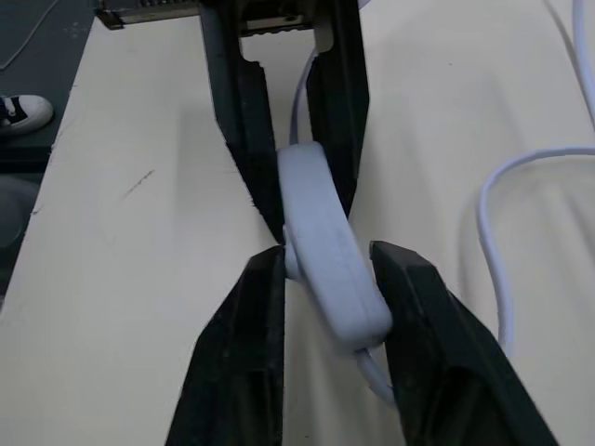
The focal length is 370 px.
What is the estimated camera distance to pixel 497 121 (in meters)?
0.19

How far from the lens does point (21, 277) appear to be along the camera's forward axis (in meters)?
0.15

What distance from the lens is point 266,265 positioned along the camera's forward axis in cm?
8.1

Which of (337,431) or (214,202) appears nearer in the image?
(337,431)

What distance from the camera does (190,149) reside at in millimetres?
180

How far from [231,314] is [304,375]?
0.265ft

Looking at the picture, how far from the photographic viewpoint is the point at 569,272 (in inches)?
6.35

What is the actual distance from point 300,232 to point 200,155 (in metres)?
0.11

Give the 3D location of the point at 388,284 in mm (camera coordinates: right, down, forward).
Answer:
(21, 14, 81)

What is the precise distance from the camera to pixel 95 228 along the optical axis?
16.1 centimetres

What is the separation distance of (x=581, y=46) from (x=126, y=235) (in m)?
0.28

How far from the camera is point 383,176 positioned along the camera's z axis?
175 millimetres

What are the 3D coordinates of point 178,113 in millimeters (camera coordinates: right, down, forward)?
(-59, -56, 188)

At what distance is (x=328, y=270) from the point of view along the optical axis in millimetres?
81

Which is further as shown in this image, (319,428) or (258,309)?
(319,428)

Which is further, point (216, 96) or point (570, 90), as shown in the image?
point (570, 90)

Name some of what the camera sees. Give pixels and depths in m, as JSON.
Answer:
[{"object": "switch", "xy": [325, 246], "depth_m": 0.084}]

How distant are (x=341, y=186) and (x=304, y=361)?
0.07 m
